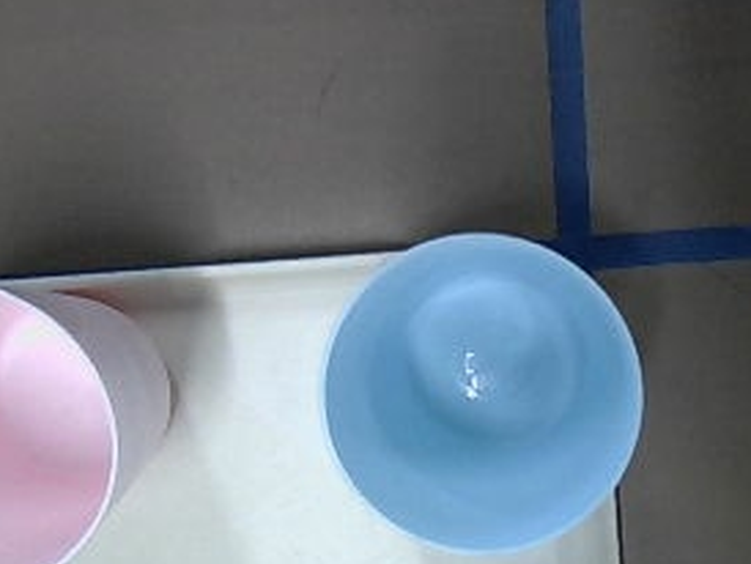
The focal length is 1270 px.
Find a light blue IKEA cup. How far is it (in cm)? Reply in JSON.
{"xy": [483, 398], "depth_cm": 38.4}
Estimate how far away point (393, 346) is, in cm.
36.5
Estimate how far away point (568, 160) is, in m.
0.372
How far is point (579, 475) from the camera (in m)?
0.328
